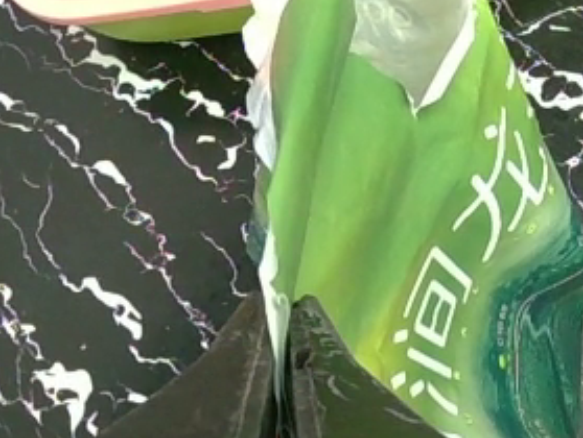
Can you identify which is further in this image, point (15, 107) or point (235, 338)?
point (15, 107)

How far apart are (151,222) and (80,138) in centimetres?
7.9

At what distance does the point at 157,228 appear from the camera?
1.573 feet

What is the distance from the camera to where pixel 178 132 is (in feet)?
1.62

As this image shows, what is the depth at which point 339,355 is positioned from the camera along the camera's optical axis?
0.11m

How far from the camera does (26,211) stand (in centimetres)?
50.9

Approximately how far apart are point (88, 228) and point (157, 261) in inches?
2.07

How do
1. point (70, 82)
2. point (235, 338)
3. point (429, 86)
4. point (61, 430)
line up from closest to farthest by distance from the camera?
point (235, 338), point (429, 86), point (61, 430), point (70, 82)

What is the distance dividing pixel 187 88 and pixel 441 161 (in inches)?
12.78

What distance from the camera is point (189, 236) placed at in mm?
472

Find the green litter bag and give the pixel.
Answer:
(433, 242)

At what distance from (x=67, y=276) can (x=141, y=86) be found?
12.6cm

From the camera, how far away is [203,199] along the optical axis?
476 millimetres

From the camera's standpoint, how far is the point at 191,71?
1.650ft

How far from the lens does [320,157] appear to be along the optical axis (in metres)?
0.15

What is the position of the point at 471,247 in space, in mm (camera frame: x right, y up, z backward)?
(50, -8, -226)

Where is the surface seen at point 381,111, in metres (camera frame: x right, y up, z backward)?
(0.019, 0.023, -0.175)

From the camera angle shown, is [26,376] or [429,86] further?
[26,376]
